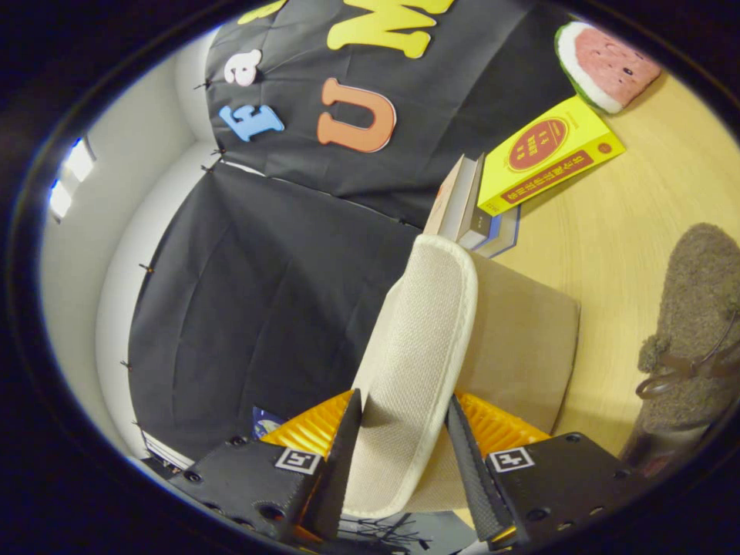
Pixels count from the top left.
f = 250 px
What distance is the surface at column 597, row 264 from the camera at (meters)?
About 0.17 m.
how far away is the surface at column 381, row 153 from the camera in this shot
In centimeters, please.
About 81 cm.
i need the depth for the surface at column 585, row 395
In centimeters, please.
About 12 cm.
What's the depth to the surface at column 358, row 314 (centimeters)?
About 103 cm.
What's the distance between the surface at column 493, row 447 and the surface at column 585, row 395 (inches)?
About 6 in.
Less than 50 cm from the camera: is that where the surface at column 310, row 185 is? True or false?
False.
